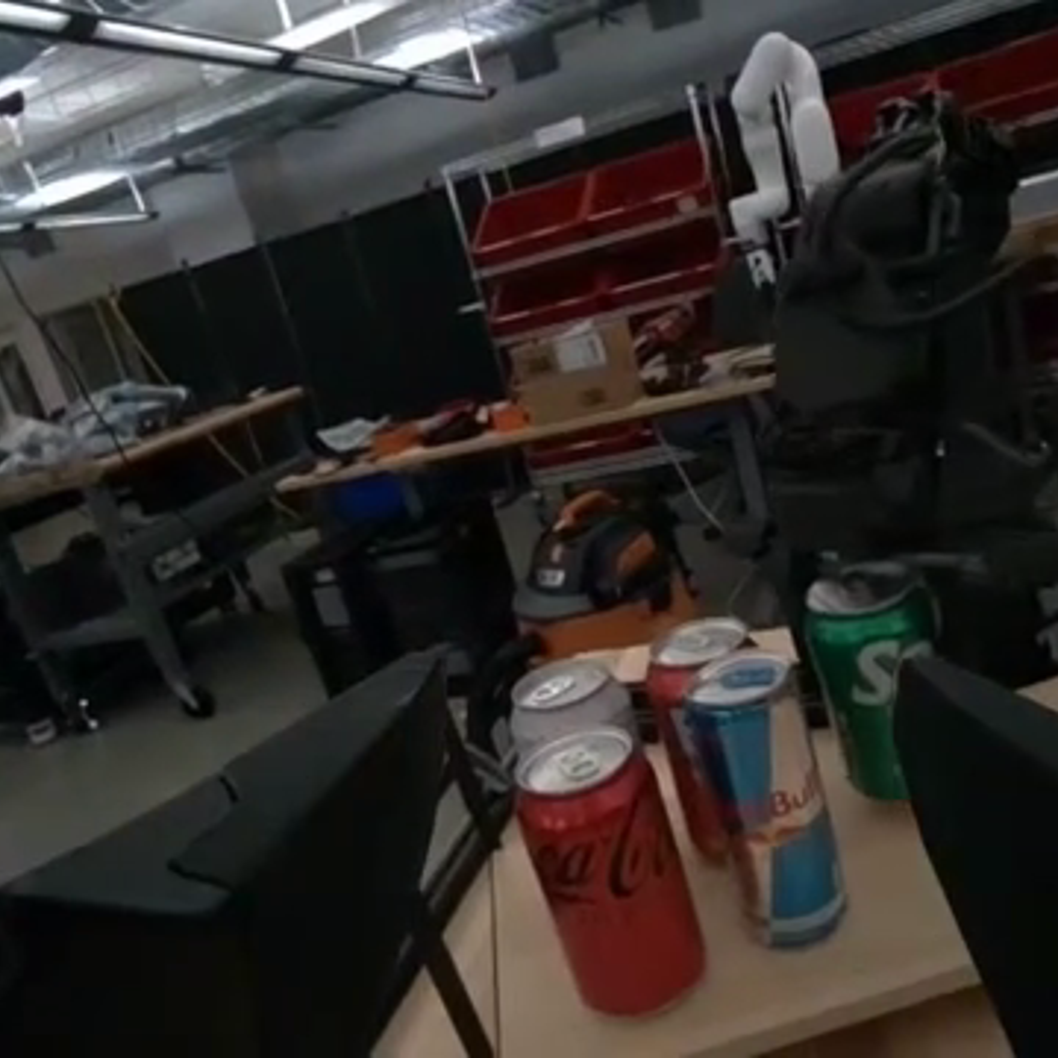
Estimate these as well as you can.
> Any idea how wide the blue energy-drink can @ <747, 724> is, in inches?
~1.8 in.
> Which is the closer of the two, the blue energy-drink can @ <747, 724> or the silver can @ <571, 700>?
The blue energy-drink can.
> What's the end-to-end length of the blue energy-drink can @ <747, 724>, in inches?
~5.4 in.
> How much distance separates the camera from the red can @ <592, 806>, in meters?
~0.402 m.
